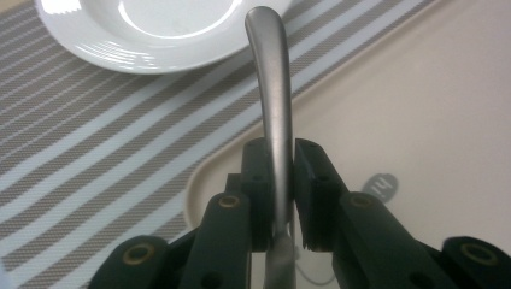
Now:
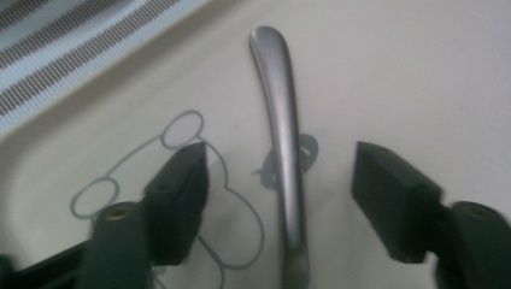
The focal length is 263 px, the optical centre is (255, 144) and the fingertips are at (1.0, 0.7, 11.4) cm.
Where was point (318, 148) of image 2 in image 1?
[397, 184]
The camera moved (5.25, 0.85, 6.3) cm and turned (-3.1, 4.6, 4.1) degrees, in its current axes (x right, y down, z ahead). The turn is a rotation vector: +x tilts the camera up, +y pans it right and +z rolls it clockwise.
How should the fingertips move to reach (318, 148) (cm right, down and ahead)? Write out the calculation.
Match in image 1: (397, 184)
Lens distortion: small
Without the rotation = (397, 184) rotated by (3.1, -4.6, -4.1) degrees = (372, 159)
Parallax in x = 372 − 318 = 54 px
Pixels from centre = 372 − 255 = 117 px
Depth = (focal length × move right − pixels from centre × move ahead) ÷ parallax = (263 × 5.25 − 117 × 6.3) ÷ 54 = (1380.75 − 737.1) ÷ 54 = 643.65 ÷ 54 = 11.9 cm
Right of the camera = (x − centre x) × depth ÷ focal length = (318 − 255) × 11.9 ÷ 263 = 2.9 cm
Down from the camera = (y − centre y) × depth ÷ focal length = (148 − 144) × 11.9 ÷ 263 = 0.2 cm
Offset = (right, down, depth) − fingertips = (2.9, 0.2, 11.9) − (1.0, 0.7, 11.4) = (1.9, -0.5, 0.5) cm
Between the fingers? maybe
